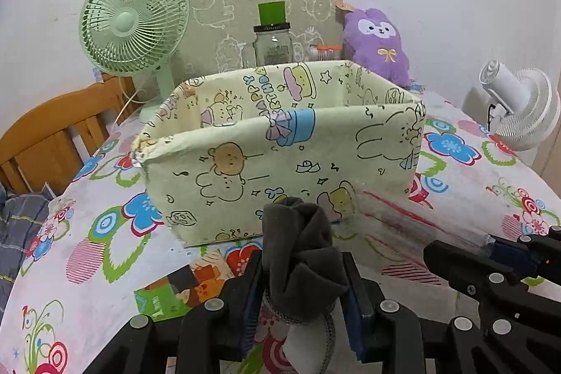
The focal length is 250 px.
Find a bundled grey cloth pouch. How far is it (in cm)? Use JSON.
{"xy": [301, 261], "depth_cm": 9.3}
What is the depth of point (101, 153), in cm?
35.9
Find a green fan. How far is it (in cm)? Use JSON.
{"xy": [135, 17], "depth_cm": 26.2}
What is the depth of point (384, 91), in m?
0.192
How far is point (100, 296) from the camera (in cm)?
15.1
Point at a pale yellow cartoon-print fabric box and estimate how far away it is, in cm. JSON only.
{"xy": [233, 143], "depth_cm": 13.5}
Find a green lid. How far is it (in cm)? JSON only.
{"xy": [272, 13], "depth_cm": 38.5}
